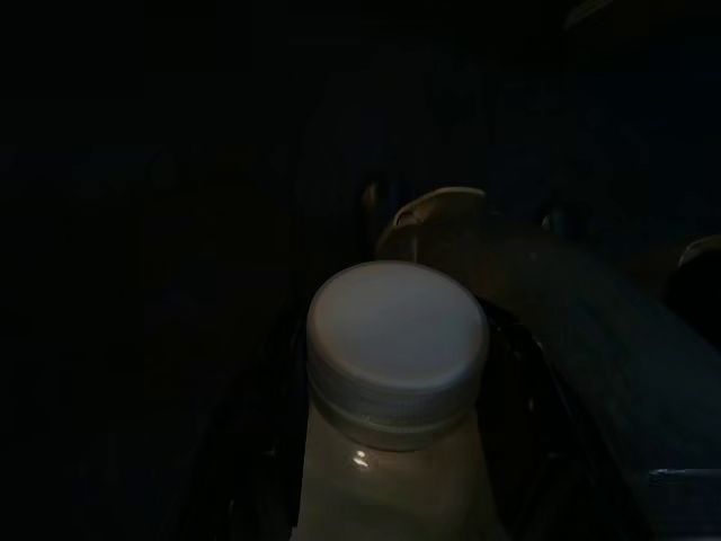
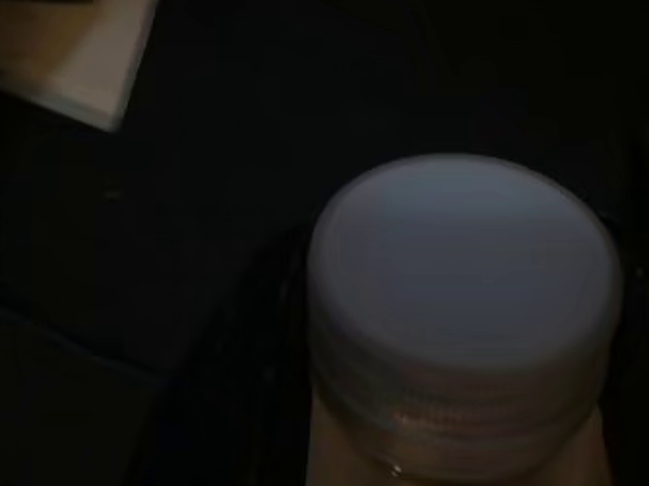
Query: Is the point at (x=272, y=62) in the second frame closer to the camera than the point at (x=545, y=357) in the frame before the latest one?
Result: No
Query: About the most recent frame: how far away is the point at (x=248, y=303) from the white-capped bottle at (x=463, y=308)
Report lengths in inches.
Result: 0.9
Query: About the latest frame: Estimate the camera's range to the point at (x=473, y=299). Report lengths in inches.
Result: 3.3
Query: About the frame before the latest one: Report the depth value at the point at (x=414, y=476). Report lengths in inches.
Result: 3.6
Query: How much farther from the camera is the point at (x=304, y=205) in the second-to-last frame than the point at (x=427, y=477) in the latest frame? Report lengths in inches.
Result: 19.2
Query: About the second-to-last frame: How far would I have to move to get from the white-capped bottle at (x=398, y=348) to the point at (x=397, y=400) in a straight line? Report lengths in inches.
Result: 0.4
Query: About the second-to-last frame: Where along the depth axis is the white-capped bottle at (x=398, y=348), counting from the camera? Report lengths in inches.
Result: 3.2
